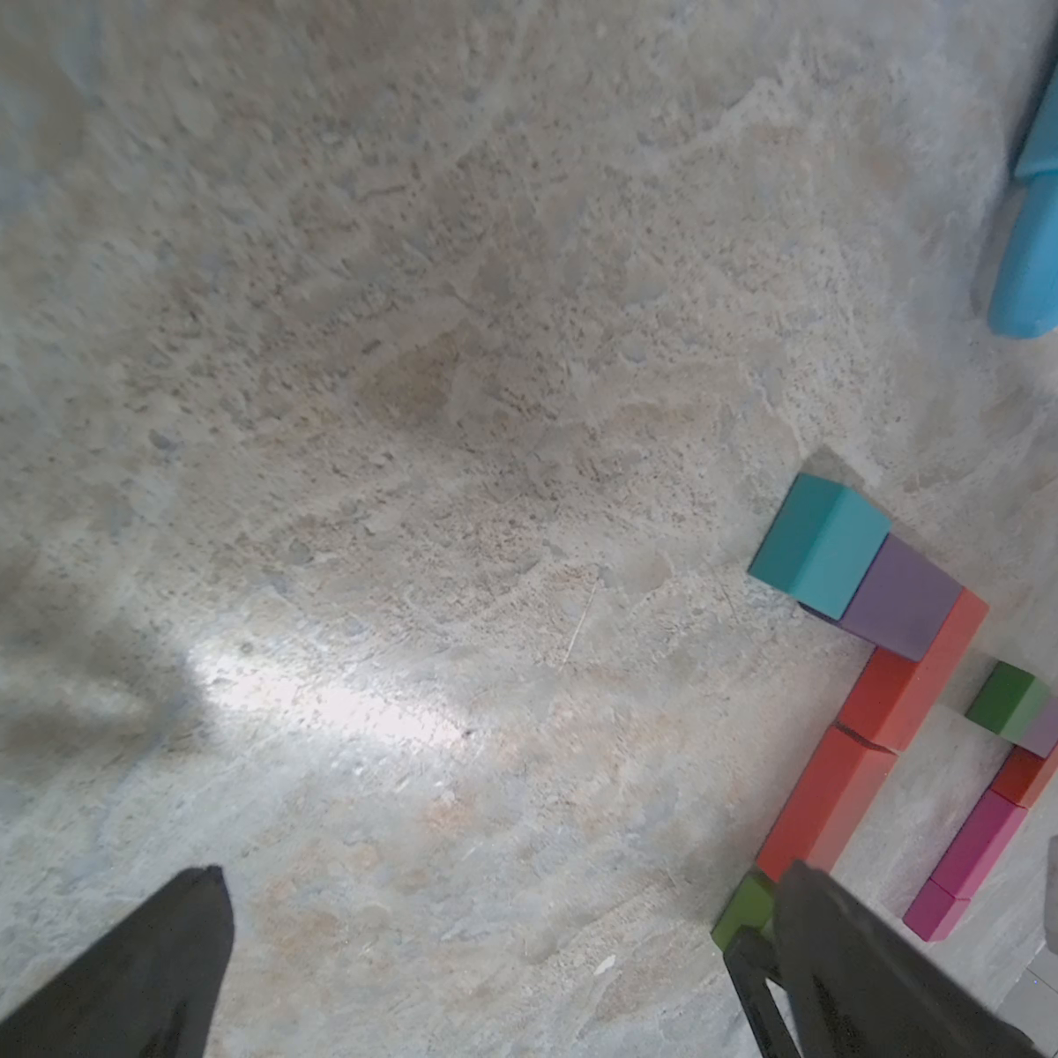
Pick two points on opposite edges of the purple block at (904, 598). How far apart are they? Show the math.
Physical span ≈ 2.9 cm
Endpoints: (877, 645), (928, 560)
Span in pixels = √((928 - 877)² + (645 - 560)²) = 99 px
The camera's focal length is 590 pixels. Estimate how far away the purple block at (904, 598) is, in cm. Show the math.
Depth = focal length · physical span / span in pixels = 590 · 2.9 / 99 = 17.3 cm
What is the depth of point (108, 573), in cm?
9.2
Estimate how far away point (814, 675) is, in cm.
20.2
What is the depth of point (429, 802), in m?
0.14
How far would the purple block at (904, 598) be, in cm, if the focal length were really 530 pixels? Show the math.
Depth = focal length · physical span / span in pixels = 530 · 2.9 / 99 = 15.5 cm
